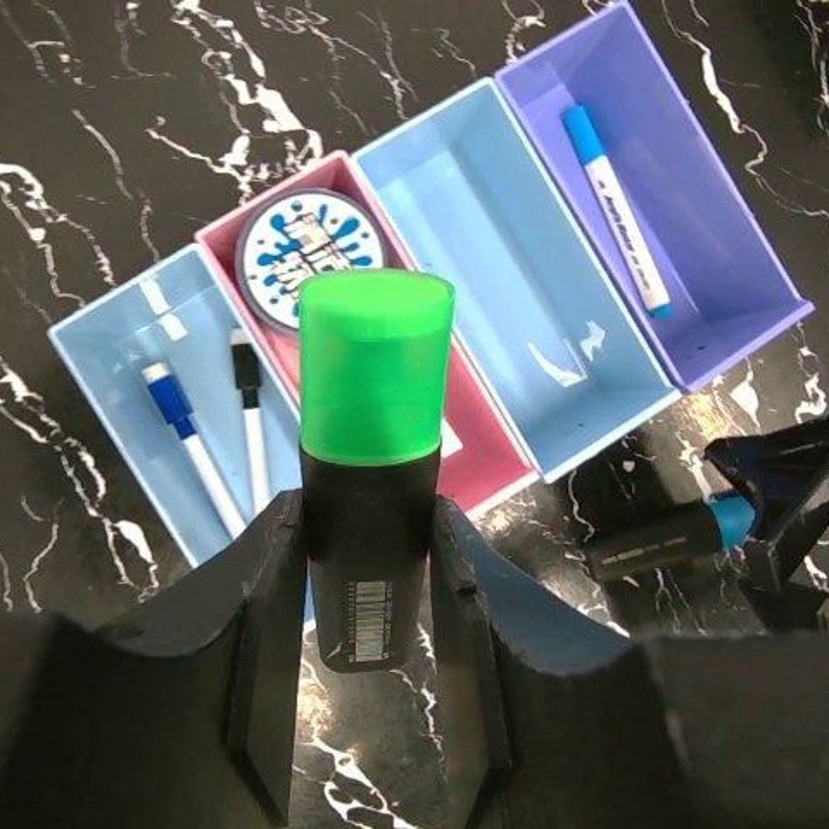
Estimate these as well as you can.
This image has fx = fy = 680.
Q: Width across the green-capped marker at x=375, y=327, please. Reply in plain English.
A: Edge to edge, the green-capped marker at x=375, y=327 spans 1.0 in.
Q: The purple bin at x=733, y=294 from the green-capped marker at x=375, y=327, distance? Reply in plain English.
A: The Euclidean distance from the purple bin at x=733, y=294 to the green-capped marker at x=375, y=327 measures 12.2 in.
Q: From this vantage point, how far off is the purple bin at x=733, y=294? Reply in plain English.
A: The purple bin at x=733, y=294 has a depth from the camera of 13.6 in.
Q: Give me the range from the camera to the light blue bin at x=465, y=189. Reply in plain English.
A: From the viewpoint of this photo, the light blue bin at x=465, y=189 is 14.3 in away.
